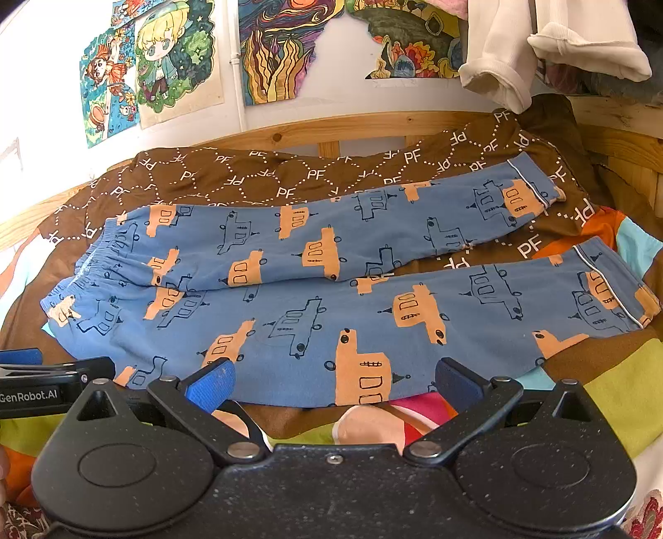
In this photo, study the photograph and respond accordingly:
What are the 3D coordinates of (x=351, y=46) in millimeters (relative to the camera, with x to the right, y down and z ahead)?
(35, -547, 549)

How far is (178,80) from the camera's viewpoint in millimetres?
587

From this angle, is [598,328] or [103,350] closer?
[598,328]

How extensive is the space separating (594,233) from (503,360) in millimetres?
200

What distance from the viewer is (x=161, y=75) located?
1.896ft

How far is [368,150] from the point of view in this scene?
24.12 inches

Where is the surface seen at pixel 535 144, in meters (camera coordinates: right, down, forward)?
(0.298, -0.213, 0.356)

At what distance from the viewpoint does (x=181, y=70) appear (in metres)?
0.574

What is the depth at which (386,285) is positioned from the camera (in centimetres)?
32.5

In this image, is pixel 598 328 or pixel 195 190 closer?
pixel 598 328

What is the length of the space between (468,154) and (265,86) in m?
0.481

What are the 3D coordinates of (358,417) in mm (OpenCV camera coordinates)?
(15, 85, 189)

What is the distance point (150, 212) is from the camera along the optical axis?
0.406 m

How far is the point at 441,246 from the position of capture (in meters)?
0.351

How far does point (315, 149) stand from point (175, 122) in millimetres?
399

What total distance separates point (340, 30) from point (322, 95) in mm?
177

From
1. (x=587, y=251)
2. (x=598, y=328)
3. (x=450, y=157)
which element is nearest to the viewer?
(x=598, y=328)

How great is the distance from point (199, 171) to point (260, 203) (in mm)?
148

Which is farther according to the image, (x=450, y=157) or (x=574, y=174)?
(x=450, y=157)

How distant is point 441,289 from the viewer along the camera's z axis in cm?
29.3

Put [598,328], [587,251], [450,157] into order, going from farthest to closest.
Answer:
[450,157] → [587,251] → [598,328]

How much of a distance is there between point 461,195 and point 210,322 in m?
0.348

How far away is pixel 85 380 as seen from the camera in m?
0.131
